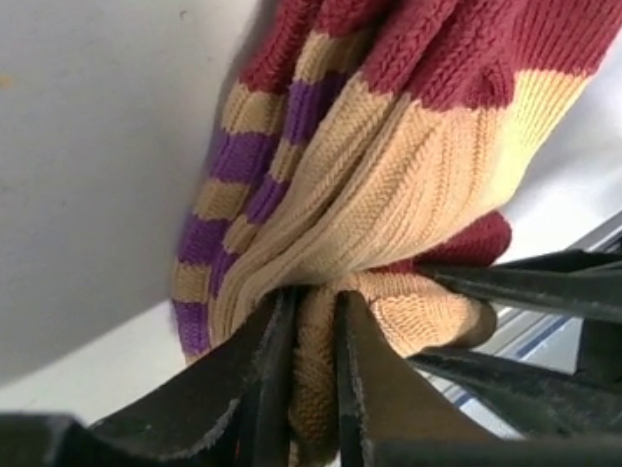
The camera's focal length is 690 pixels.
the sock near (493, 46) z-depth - 5 inches
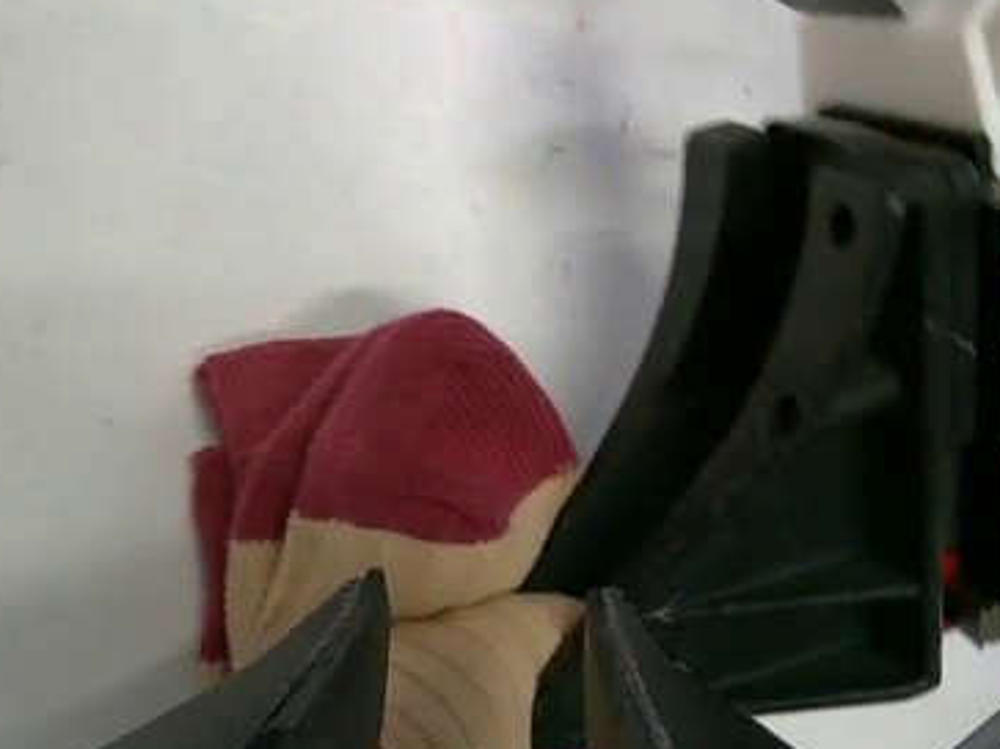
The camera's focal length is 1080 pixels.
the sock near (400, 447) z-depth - 8 inches
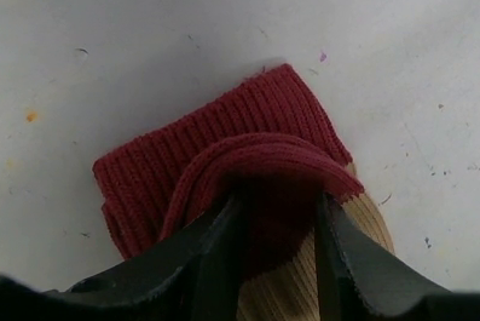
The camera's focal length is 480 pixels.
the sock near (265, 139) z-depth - 6 inches
